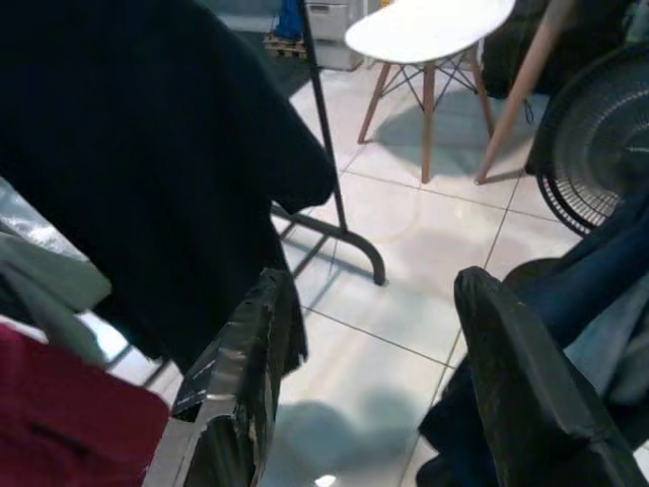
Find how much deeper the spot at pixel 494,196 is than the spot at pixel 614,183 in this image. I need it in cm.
about 48cm
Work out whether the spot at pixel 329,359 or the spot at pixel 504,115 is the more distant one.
the spot at pixel 504,115
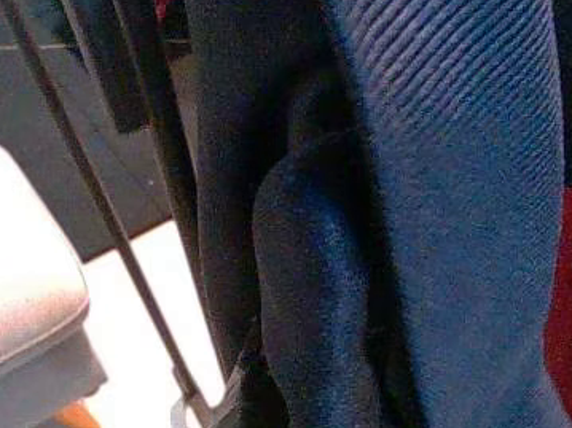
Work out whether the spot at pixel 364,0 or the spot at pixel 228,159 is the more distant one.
the spot at pixel 228,159
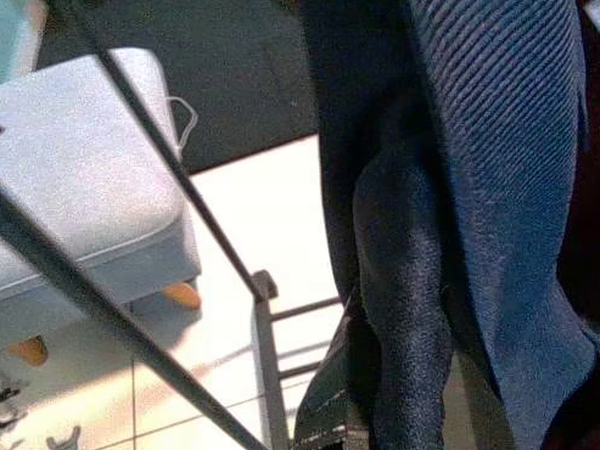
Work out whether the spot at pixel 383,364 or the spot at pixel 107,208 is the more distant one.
the spot at pixel 107,208
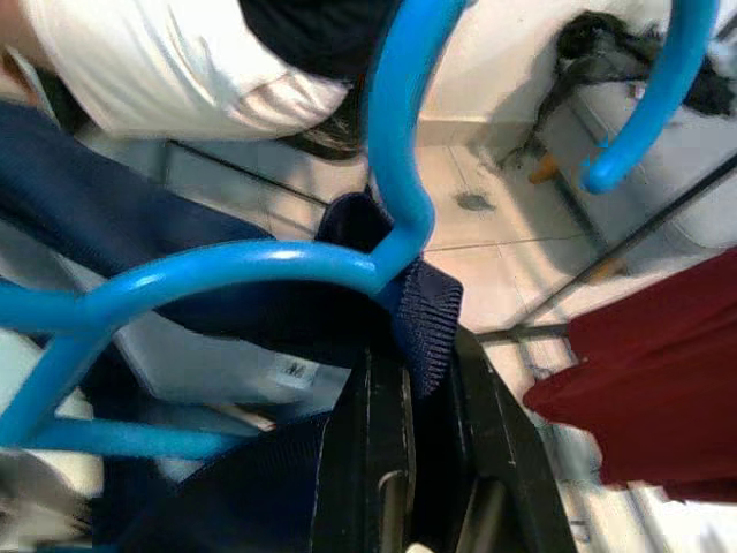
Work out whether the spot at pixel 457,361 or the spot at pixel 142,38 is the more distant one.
the spot at pixel 142,38
